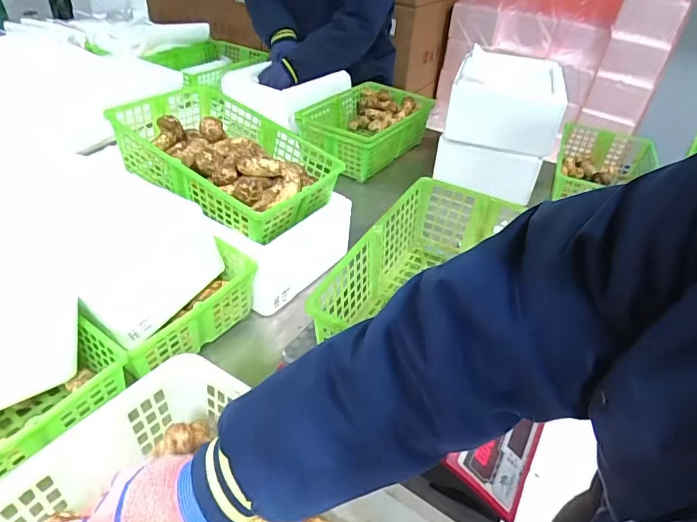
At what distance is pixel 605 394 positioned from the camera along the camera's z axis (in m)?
0.250

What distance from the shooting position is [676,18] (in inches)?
65.63

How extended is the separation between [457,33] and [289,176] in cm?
162.9

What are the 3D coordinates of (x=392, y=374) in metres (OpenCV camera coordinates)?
(0.029, 0.076, 0.310)

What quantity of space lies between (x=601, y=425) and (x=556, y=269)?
9.0cm

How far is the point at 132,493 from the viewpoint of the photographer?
336 mm

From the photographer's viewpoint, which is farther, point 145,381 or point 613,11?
point 613,11

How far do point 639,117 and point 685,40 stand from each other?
433 millimetres

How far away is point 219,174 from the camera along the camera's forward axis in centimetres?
74.2

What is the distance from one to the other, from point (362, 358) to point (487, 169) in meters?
0.786

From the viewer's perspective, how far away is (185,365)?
456 mm

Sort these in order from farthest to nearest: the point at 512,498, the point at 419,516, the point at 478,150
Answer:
the point at 478,150 → the point at 512,498 → the point at 419,516

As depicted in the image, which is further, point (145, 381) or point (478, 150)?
point (478, 150)

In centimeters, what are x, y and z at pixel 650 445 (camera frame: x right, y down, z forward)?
(14.3, 8.7, 21.6)

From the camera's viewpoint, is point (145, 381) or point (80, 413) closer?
point (145, 381)

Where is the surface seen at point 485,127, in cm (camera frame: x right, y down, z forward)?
(28.6, -27.9, 97.3)

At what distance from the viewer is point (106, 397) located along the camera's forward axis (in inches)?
20.94

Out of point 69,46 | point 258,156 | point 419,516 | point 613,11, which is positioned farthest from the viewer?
point 613,11

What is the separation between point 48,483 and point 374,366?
11.44 inches

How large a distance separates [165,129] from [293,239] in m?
0.292

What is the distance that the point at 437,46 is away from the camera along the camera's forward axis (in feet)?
6.873

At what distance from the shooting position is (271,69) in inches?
51.22

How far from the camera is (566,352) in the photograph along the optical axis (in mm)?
272
